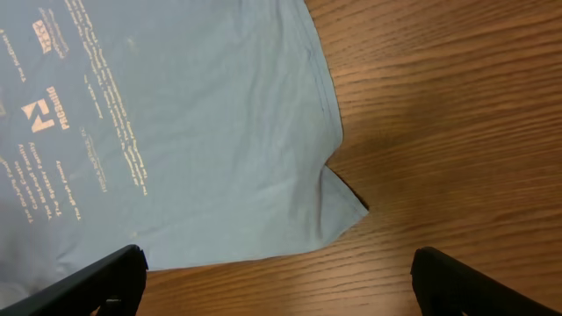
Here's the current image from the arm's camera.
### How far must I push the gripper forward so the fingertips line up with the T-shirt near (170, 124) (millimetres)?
245 mm.

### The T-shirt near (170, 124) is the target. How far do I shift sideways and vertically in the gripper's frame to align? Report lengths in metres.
Left by 0.127 m; down by 0.032 m.

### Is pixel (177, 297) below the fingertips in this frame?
Yes.

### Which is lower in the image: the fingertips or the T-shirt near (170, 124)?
The fingertips.

